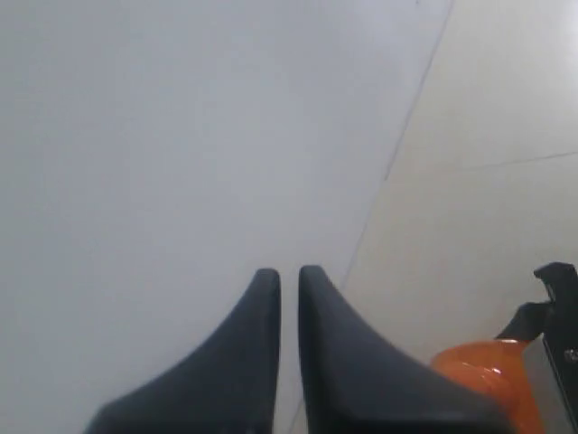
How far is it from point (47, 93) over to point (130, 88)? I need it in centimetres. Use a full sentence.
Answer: The straight-line distance between point (47, 93) and point (130, 88) is 9 cm.
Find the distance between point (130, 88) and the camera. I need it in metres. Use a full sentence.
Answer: Point (130, 88) has a depth from the camera of 0.48 m.
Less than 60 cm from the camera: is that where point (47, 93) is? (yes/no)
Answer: yes
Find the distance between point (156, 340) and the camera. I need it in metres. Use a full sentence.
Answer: Looking through the camera, point (156, 340) is about 0.47 m away.
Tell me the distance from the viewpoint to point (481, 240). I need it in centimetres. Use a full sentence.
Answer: The depth of point (481, 240) is 63 cm.
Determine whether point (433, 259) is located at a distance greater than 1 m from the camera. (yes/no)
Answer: no
